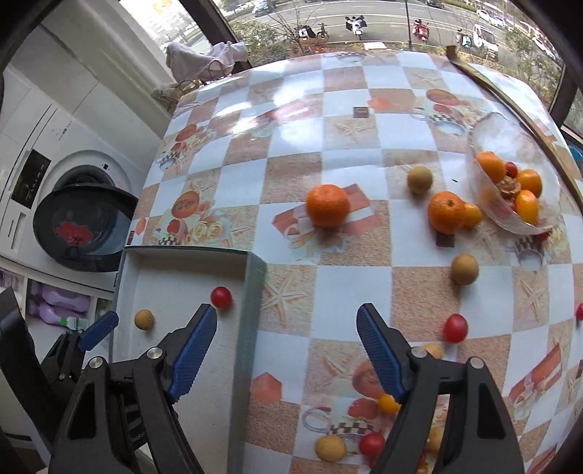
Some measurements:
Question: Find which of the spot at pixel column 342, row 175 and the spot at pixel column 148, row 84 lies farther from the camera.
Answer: the spot at pixel column 148, row 84

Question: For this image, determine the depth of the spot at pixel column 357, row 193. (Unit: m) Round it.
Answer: 0.20 meters

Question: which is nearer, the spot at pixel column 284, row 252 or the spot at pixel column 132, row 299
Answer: the spot at pixel column 284, row 252

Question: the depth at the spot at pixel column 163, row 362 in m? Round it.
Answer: 0.07 meters

